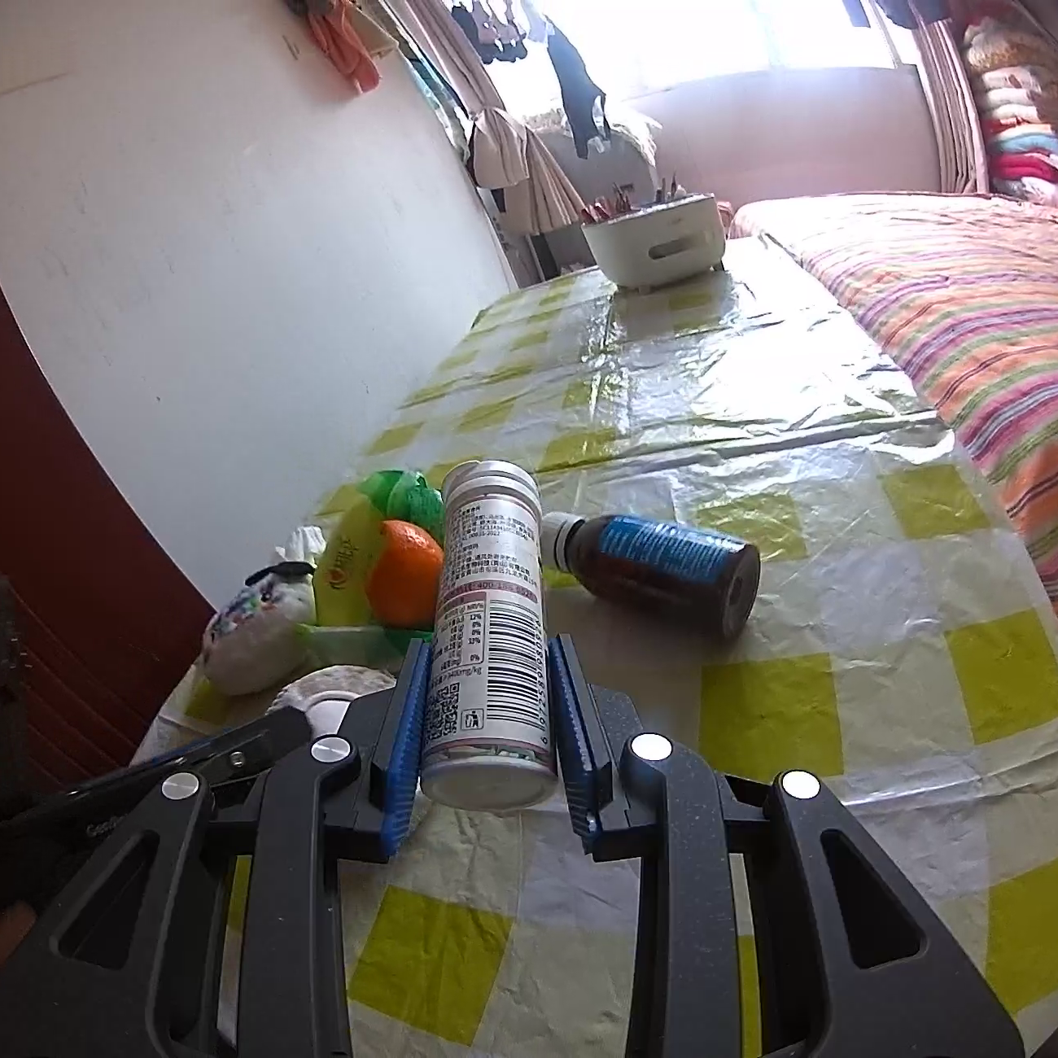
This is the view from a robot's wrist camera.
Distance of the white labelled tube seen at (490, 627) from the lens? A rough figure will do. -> The white labelled tube seen at (490, 627) sits about 5 inches away.
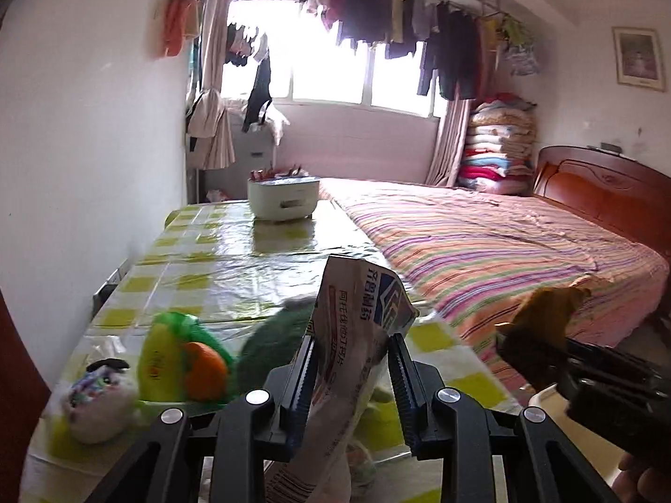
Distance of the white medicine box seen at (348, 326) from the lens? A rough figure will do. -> The white medicine box seen at (348, 326) sits about 4 inches away.
